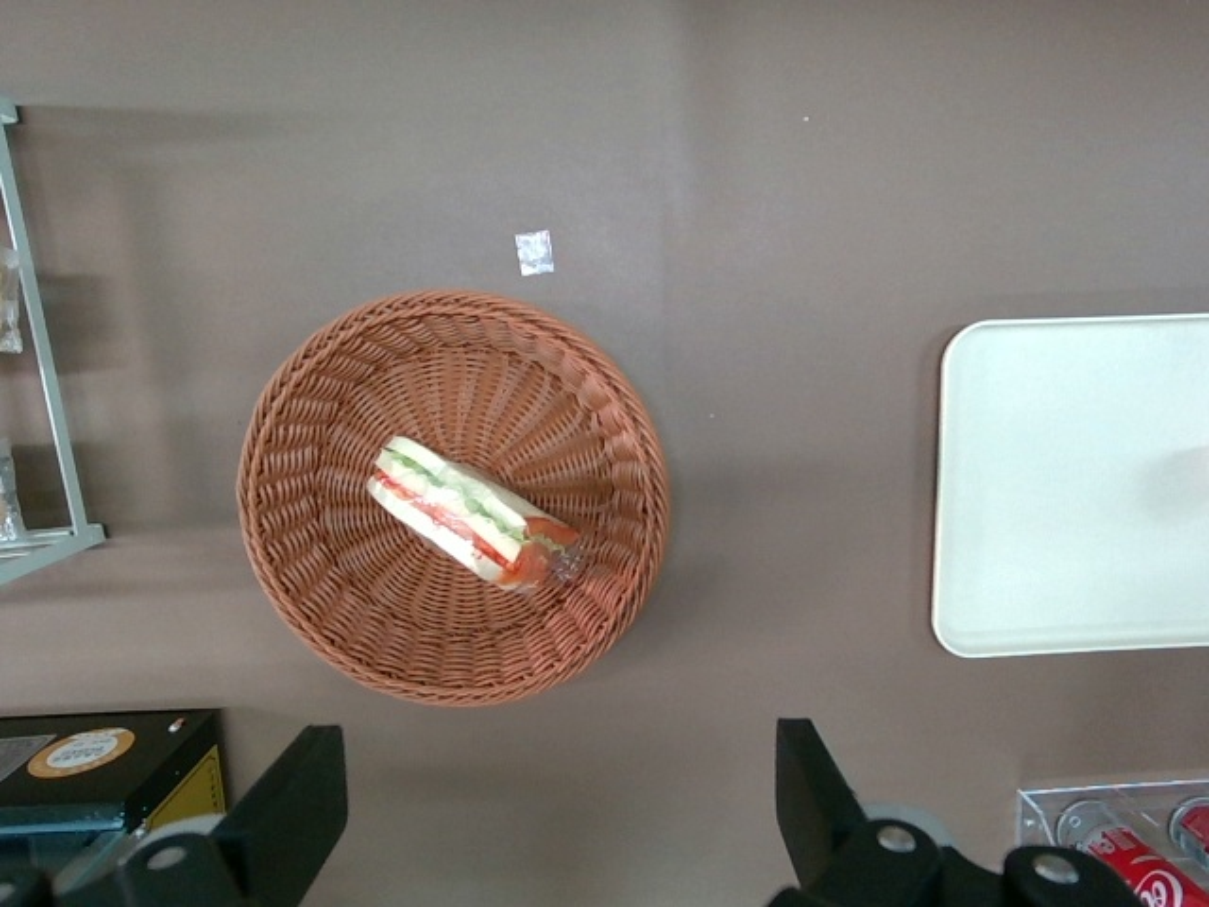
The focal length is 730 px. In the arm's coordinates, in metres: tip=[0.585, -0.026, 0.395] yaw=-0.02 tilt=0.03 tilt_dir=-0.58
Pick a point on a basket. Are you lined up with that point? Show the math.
Basket: at (476, 376)
Where the gripper would land: (577, 441)
Offset right in the picture ≈ -0.072 m
Offset up in the picture ≈ 0.048 m
Picture right, in the arm's axes = (cos(yaw), sin(yaw)) = (cos(-0.02), sin(-0.02)) = (1.000, -0.020)
Picture up, in the arm's axes = (-sin(yaw), cos(yaw)) = (0.020, 1.000)
Move = offset right × picture right + offset up × picture up = -0.072 × (1.000, -0.020) + 0.048 × (0.020, 1.000) = (-0.071, 0.049) m
Target = tip + move = (0.585, -0.026) + (-0.071, 0.049) = (0.514, 0.023) m
Length of the move = √((-0.071)² + 0.049²) = 0.086 m
Lined up (within 0.02 m)? 0.086 ≥ 0.02, so no
